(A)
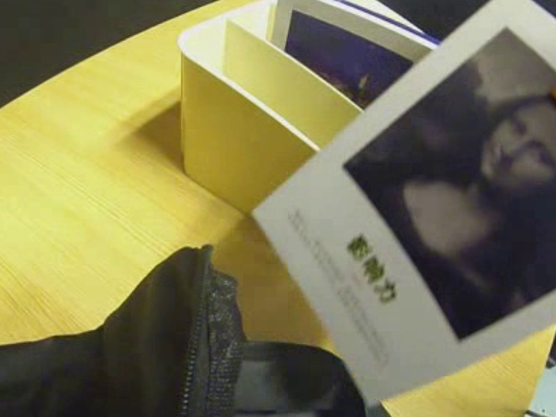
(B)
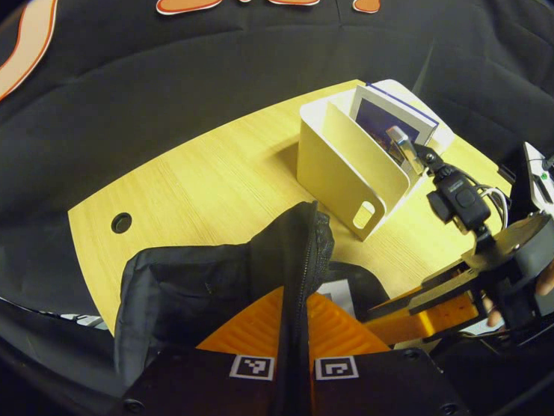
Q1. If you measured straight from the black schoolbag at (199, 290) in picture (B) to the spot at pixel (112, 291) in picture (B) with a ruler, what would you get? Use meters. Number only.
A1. 0.217

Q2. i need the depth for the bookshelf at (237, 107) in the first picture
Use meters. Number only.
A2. 0.388

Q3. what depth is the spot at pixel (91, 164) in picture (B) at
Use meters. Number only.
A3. 0.423

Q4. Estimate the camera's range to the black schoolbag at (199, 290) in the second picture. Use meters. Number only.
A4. 0.345

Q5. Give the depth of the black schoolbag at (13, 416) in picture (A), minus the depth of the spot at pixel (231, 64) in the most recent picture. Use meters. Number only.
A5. -0.177

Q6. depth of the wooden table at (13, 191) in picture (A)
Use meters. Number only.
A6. 0.456

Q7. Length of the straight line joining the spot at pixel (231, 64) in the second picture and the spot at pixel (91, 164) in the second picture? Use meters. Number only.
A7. 0.415

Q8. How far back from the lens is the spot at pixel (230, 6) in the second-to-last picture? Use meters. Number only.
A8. 0.794

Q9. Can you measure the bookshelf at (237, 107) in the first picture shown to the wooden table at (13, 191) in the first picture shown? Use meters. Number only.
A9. 0.288

